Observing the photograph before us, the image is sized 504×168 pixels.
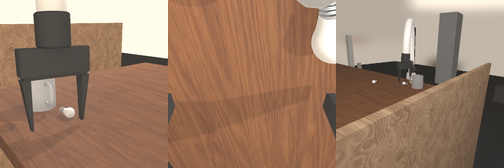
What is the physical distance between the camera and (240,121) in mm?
159

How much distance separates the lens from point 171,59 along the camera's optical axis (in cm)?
12.1

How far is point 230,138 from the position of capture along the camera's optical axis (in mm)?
174

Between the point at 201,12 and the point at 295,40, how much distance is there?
0.056 metres

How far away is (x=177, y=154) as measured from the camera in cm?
19.1

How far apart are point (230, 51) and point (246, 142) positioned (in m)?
0.097

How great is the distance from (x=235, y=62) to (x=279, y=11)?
0.041 m

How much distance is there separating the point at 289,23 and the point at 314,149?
0.131m

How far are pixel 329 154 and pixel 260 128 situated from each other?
3.22 inches

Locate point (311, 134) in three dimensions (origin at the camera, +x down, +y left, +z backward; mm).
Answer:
(45, -53, -170)

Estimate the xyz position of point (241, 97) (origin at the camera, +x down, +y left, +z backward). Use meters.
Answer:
(0.010, 0.008, -0.142)

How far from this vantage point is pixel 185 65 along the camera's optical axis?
0.124 metres

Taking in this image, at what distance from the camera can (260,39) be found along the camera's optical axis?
0.113 meters

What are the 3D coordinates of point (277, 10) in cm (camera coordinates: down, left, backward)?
(-4.0, -1.4, -10.3)

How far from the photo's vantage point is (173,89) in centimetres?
13.7

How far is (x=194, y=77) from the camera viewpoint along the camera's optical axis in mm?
130

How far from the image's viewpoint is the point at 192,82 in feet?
0.437
